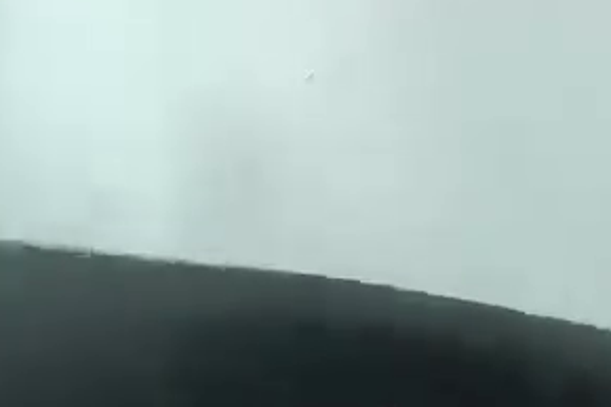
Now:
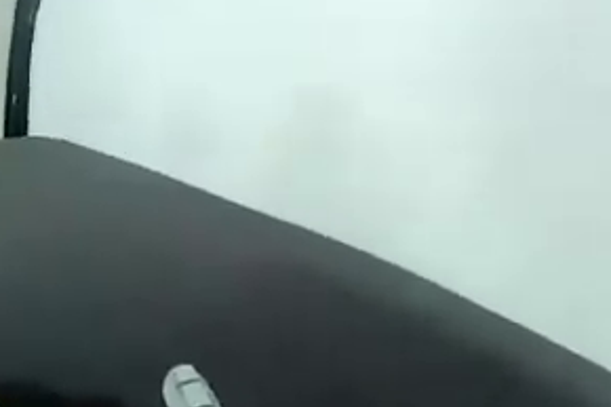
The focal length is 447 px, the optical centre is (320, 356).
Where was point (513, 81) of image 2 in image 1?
[410, 44]
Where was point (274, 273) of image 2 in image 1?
[209, 330]
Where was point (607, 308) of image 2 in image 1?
[578, 261]
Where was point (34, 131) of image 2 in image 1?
out of view
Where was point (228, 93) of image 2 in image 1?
[114, 146]
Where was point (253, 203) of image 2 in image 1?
[171, 254]
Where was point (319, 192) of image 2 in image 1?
[235, 224]
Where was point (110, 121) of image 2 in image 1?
[8, 208]
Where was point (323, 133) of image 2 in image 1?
[222, 160]
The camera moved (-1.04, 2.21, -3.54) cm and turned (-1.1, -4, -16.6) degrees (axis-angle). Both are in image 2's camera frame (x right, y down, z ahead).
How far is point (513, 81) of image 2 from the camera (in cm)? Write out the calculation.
Same point in image 1: (410, 44)
Lens distortion: too large to triangulate
Depth by eye ≈ 26.8 cm
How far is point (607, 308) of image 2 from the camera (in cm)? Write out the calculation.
Same point in image 1: (578, 261)
Lens distortion: too large to triangulate
Depth by eye ≈ 29.4 cm
